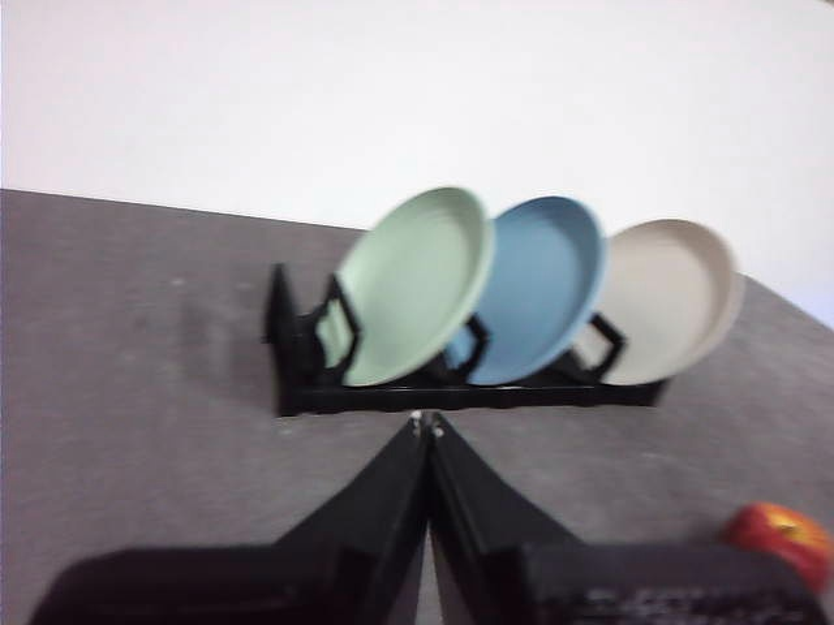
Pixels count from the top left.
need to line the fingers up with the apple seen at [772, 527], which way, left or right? Right
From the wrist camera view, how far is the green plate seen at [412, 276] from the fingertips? 42.0 cm
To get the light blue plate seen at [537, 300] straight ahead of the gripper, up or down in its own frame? Down
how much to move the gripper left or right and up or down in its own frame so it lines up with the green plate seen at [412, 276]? Left by 1.3 cm, then down by 8.8 cm
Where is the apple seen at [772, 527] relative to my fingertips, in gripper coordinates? Right by 24.1 cm, then down by 21.4 cm, then forward by 22.2 cm
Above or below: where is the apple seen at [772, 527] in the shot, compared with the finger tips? Below
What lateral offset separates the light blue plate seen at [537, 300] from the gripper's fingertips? Right by 10.5 cm
